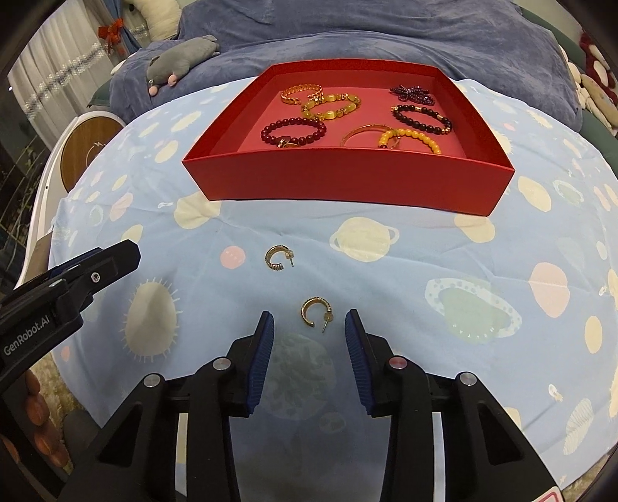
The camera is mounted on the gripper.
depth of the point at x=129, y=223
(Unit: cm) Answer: That's 21.1 centimetres.
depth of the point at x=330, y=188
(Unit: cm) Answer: That's 16.2 centimetres.
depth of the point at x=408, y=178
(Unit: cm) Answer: That's 13.9 centimetres.
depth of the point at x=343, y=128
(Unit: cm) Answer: That's 22.3 centimetres.
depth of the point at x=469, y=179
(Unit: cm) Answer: That's 12.4 centimetres.
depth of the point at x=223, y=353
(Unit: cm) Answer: That's 13.3 centimetres.
